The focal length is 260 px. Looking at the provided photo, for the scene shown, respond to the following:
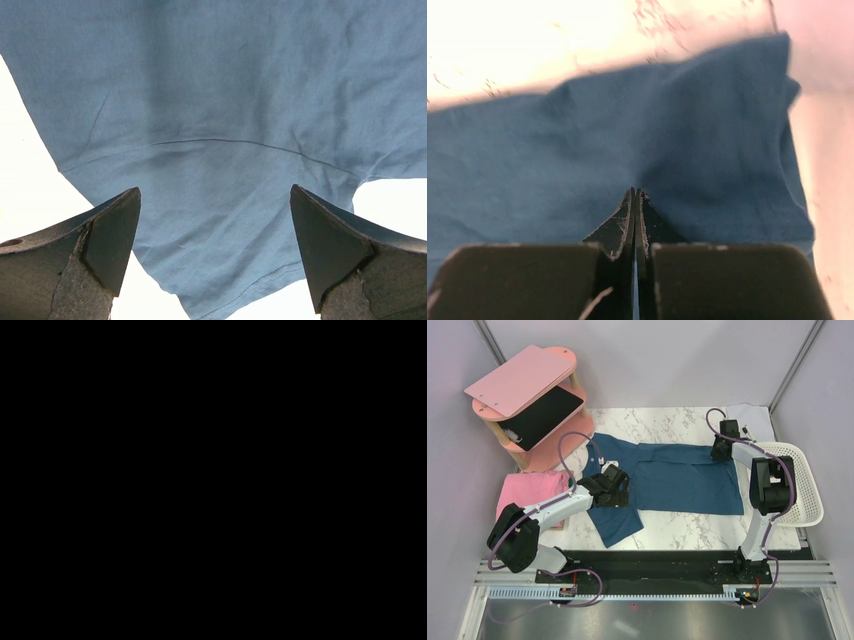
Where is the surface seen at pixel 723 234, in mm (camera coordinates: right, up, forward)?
(49, -42, 150)

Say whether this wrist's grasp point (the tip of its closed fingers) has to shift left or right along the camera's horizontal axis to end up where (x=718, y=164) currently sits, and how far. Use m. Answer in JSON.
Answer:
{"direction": "right", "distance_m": 0.045}

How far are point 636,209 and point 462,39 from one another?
0.153m

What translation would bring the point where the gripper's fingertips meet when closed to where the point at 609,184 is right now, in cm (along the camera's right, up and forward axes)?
(-1.6, 0.7, 0.8)

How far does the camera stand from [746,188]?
0.144 m

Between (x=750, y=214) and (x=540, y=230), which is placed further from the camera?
(x=540, y=230)

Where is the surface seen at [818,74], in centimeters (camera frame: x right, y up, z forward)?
(9.3, 4.5, 13.5)

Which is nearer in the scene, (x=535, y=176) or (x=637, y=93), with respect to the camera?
(x=637, y=93)

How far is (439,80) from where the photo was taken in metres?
0.170

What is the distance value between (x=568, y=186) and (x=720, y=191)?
0.091 metres

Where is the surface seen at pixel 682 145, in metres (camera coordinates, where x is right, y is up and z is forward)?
(0.024, 0.008, 0.143)

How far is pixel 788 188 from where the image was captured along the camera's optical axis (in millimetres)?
143

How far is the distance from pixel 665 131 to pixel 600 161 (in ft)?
0.141

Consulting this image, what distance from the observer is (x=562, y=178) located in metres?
0.162

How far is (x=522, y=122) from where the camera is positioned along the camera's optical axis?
157 millimetres

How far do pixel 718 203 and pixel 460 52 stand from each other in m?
0.184

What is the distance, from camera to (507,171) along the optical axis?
167mm

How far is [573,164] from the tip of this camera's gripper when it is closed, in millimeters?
43

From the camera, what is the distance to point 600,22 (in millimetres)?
145

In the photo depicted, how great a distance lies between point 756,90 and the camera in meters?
0.130

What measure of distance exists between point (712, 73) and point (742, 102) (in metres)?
0.021

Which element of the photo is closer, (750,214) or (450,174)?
(750,214)

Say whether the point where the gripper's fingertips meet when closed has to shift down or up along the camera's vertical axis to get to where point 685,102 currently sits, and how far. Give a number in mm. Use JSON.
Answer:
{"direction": "up", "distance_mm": 51}

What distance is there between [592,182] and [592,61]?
72mm

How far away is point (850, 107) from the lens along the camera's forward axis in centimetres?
13.7
